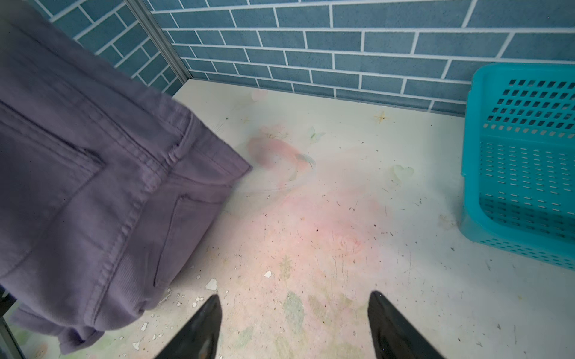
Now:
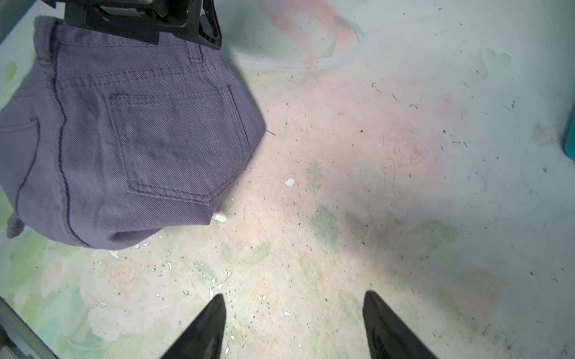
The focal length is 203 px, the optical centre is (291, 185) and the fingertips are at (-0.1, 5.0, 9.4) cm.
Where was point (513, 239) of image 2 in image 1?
[439, 309]
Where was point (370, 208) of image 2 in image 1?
[327, 290]
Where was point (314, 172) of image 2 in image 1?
[285, 264]
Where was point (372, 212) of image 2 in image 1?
[328, 294]
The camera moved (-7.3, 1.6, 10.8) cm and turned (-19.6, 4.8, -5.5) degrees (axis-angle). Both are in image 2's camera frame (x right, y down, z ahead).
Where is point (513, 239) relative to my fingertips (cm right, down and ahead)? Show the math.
In image 1: (439, 309)
Lens distortion: small
Without the rotation = (439, 309) rotated by (19.6, -4.8, 5.5) degrees = (390, 234)
Shift in x = 390 − 513 = -123 px
Pixels from centre = 390 − 291 = 99 px
Depth = (focal length × move right − pixels from centre × move ahead) / shift = (203 × (-7.3) − 99 × 10.8) / (-123) = (-1481.9 − 1069.2) / (-123) = -2551.1 / (-123) = 20.7 cm
Right of the camera ≈ 22.8 cm
Down from the camera ≈ 5.1 cm
Offset = (right, down, depth) − fingertips = (22.8, 5.1, 20.7) − (-0.1, 5.0, 9.4) = (22.9, 0.1, 11.3) cm
Between the fingers? no
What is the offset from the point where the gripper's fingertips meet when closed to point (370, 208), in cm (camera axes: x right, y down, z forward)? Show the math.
In image 1: (327, 290)
Lens distortion: small
Without the rotation = (327, 290) rotated by (19.6, -4.8, 5.5) degrees = (301, 214)
Shift in x = 301 − 370 = -69 px
Pixels from centre = 301 − 291 = 10 px
Depth = (focal length × move right − pixels from centre × move ahead) / shift = (203 × (-7.3) − 10 × 10.8) / (-69) = (-1481.9 − 108) / (-69) = -1589.9 / (-69) = 23.0 cm
Right of the camera ≈ 9.0 cm
Down from the camera ≈ 2.4 cm
Offset = (right, down, depth) − fingertips = (9.0, 2.4, 23.0) − (-0.1, 5.0, 9.4) = (9.1, -2.6, 13.6) cm
Between the fingers? no
